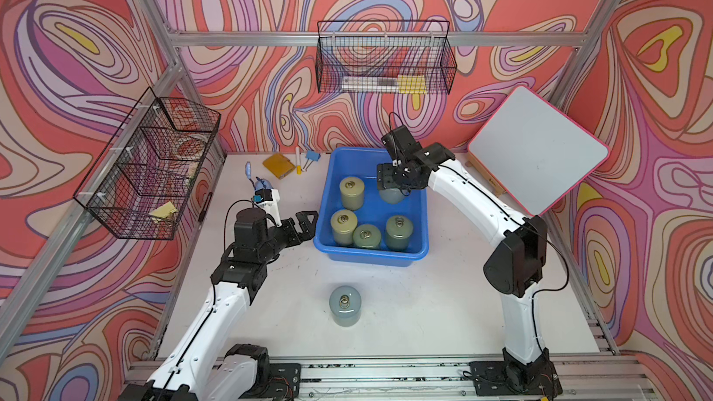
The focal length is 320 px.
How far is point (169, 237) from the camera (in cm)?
69.3
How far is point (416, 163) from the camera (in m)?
0.63
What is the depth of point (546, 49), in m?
0.96
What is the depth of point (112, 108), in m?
0.72
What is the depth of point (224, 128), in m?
1.17
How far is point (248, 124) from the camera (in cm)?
116.0
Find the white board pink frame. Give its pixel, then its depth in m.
(540, 158), 0.975 m
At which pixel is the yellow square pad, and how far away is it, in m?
(278, 164), 1.180 m
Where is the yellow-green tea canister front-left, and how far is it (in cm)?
(343, 222), 91.8 cm
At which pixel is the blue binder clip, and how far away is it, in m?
(311, 156), 1.209 m
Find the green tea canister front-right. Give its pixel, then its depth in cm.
(399, 228), 91.4 cm
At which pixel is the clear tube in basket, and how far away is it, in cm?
(381, 83), 82.8 cm
